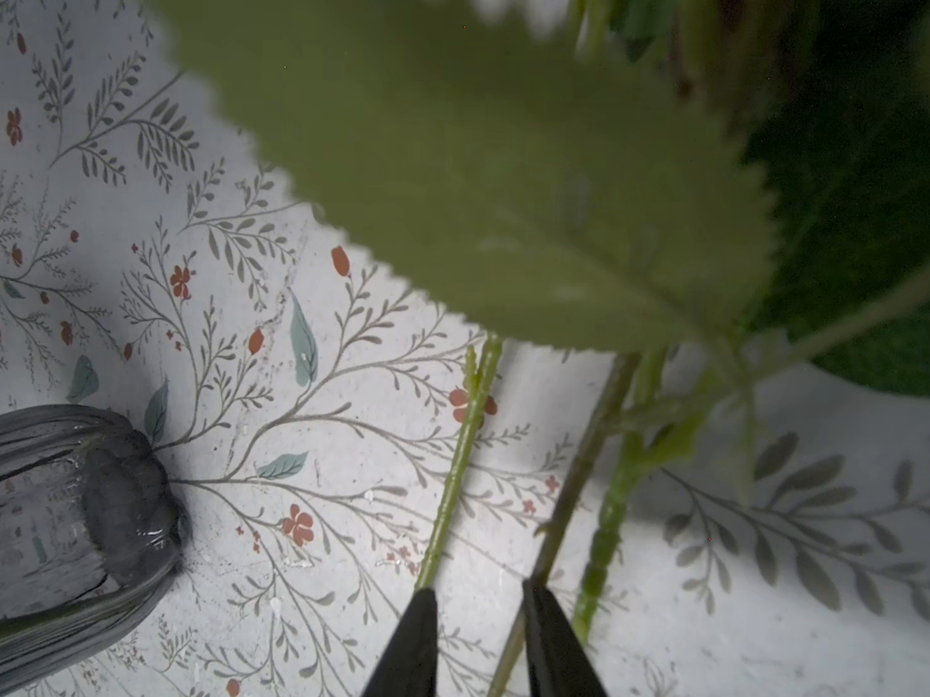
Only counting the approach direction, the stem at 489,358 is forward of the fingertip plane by 5.1 centimeters.
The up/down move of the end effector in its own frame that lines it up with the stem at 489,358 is 3.5 centimeters up.
